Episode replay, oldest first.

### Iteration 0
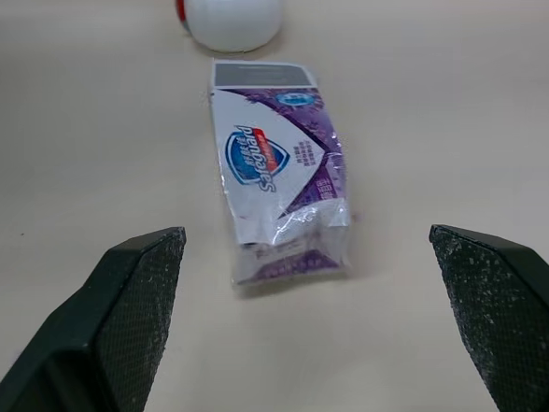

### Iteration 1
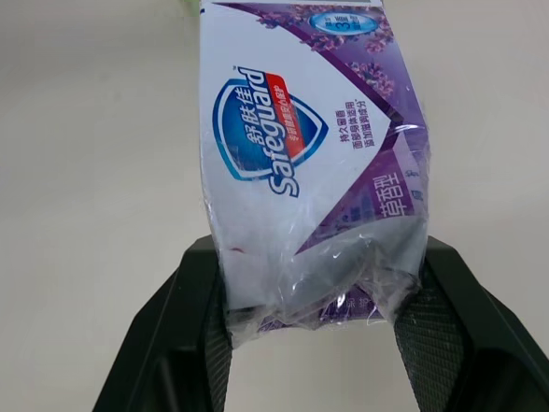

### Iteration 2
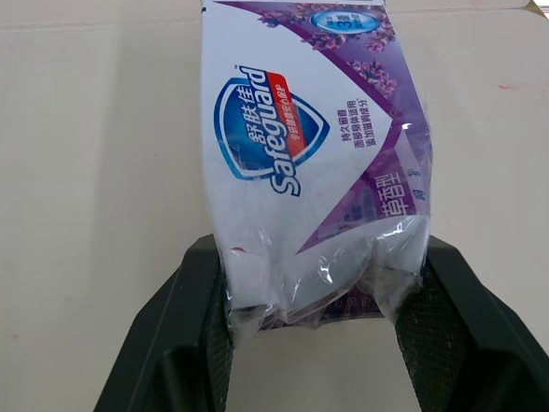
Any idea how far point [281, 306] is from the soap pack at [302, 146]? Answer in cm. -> ~3.6 centimetres
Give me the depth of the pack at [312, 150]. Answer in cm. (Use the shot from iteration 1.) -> It's about 8.0 centimetres away.
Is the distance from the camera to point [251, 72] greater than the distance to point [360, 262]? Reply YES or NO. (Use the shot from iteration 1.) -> YES
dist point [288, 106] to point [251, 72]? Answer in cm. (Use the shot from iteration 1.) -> Somewhere around 1.4 centimetres.
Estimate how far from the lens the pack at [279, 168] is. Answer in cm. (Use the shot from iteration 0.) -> Roughly 16.4 centimetres from the viewpoint.
